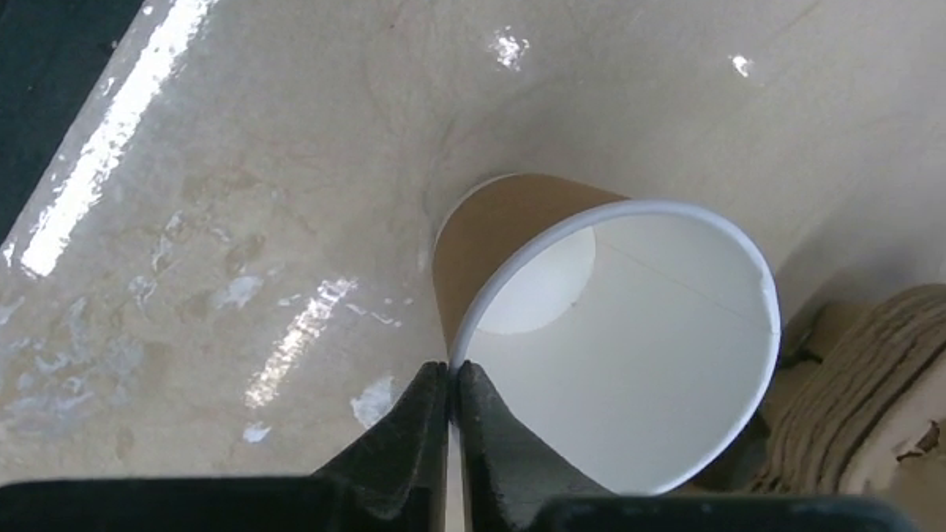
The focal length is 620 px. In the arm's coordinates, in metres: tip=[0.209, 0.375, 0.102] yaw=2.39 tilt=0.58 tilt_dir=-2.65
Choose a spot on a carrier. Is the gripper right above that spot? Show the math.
Carrier: pixel (874, 387)
Where the gripper would land: (404, 270)
Gap right in the picture ≈ 0.152 m
Gap up in the picture ≈ -0.031 m
Picture right, in the arm's axes = (cos(yaw), sin(yaw)) = (cos(2.39), sin(2.39)) = (-0.731, 0.683)
Picture up, in the arm's axes = (-sin(yaw), cos(yaw)) = (-0.683, -0.731)
Move = gap right * picture right + gap up * picture up = 0.152 * (-0.731, 0.683) + (-0.031) * (-0.683, -0.731) = (-0.090, 0.126) m
Target = tip + move = (0.209, 0.375) + (-0.090, 0.126) = (0.119, 0.501) m
Distance to move = sqrt((-0.090)^2 + 0.126^2) = 0.155 m
Lined up (within 0.02 m)? 0.155 >= 0.02, so no
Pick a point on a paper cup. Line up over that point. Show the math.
Paper cup: pixel (621, 355)
Where the gripper would land: (404, 270)
Gap right in the picture ≈ 0.062 m
Gap up in the picture ≈ -0.016 m
Picture right, in the arm's axes = (cos(yaw), sin(yaw)) = (cos(2.39), sin(2.39)) = (-0.731, 0.683)
Picture up, in the arm's axes = (-sin(yaw), cos(yaw)) = (-0.683, -0.731)
Move = gap right * picture right + gap up * picture up = 0.062 * (-0.731, 0.683) + (-0.016) * (-0.683, -0.731) = (-0.034, 0.054) m
Target = tip + move = (0.209, 0.375) + (-0.034, 0.054) = (0.175, 0.429) m
Distance to move = sqrt((-0.034)^2 + 0.054^2) = 0.064 m
Lined up to begin with (within 0.02 m)? 0.064 >= 0.02, so no
